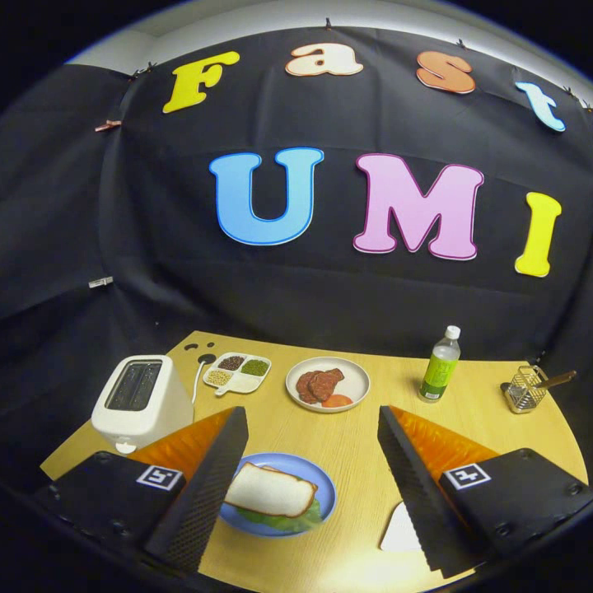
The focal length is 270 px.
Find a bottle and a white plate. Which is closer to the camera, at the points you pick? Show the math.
Bottle: at (445, 351), depth: about 51.7 cm
White plate: at (353, 385), depth: about 62.2 cm
Comparison: 51.7 < 62.2
Closer to the camera: bottle
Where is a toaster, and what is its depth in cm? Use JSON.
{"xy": [144, 406], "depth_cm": 31.4}
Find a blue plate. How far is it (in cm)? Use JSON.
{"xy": [291, 464], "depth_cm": 38.7}
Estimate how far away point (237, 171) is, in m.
0.65
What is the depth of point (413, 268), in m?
0.69
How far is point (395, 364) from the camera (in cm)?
71.6
